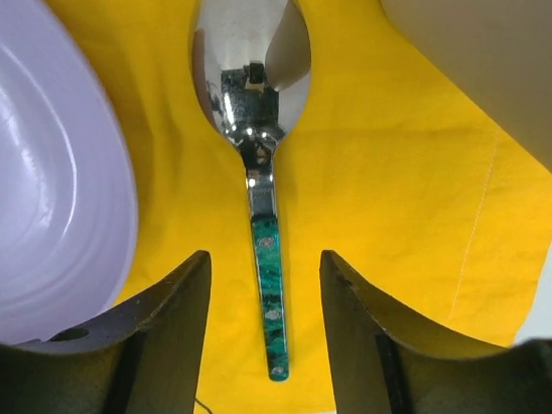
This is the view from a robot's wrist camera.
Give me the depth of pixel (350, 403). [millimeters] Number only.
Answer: 92
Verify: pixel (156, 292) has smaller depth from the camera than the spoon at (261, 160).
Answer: Yes.
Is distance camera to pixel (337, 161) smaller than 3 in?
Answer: No.
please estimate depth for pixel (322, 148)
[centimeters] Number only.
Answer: 16
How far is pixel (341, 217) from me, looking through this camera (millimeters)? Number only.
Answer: 181
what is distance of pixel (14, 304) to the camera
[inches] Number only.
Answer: 7
